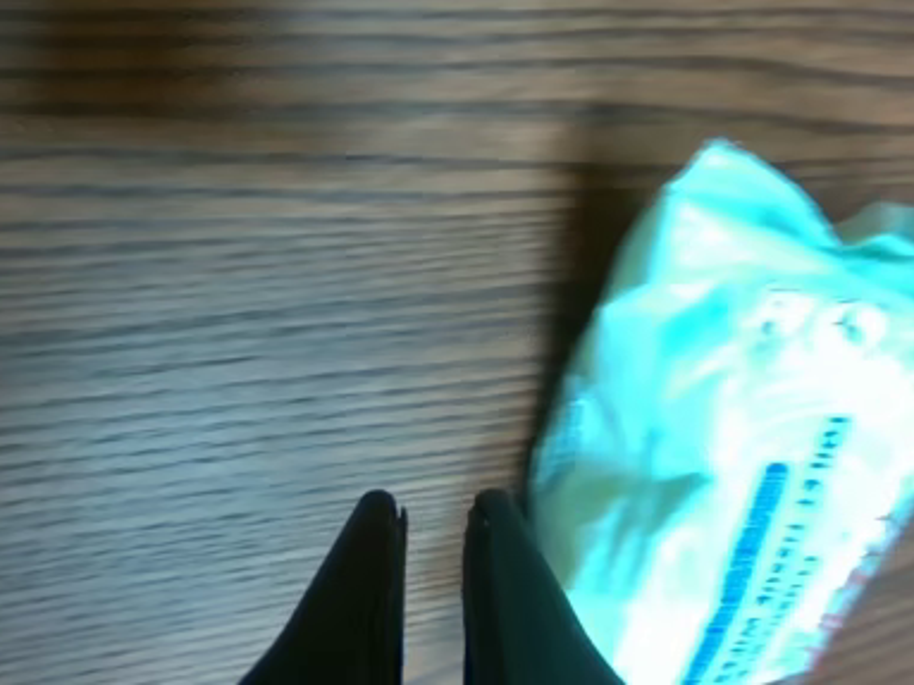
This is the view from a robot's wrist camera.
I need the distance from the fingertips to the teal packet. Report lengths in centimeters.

6.3 centimeters

